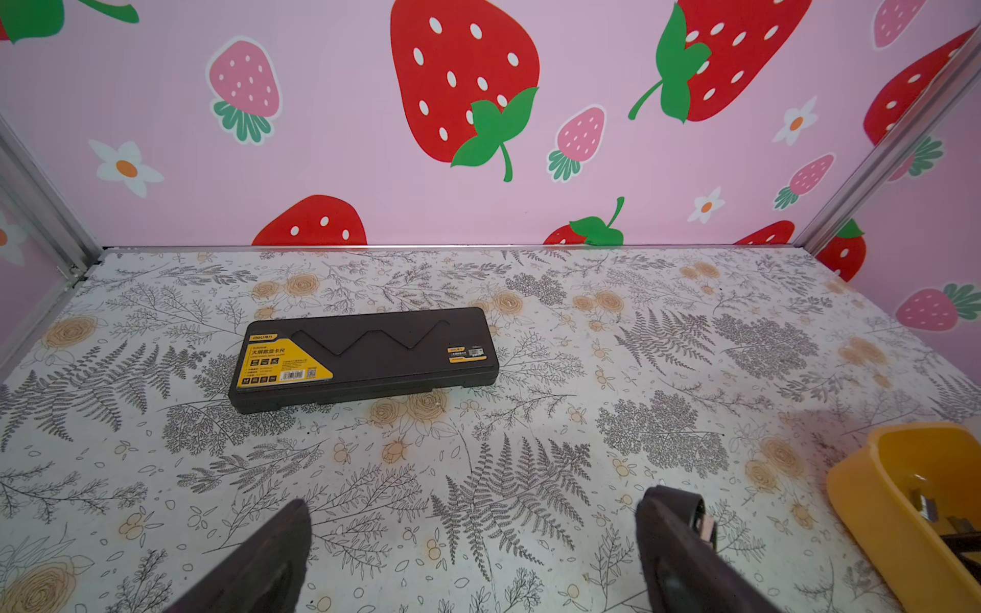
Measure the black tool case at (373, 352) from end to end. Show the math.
True span ~ 24.4 cm
Edge pixels: (235, 369), (491, 339)
Apparent span = sqrt((491 - 235)**2 + (369 - 339)**2) = 258 px
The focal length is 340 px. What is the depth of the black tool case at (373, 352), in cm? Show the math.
Distance = focal length * true span / apparent span = 340 * 24.4 / 258 = 32.2 cm
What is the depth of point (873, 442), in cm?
29.5
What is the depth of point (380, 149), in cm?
44.2
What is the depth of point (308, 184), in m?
0.453
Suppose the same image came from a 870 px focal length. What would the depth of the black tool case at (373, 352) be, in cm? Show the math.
Distance = focal length * true span / apparent span = 870 * 24.4 / 258 = 82.3 cm
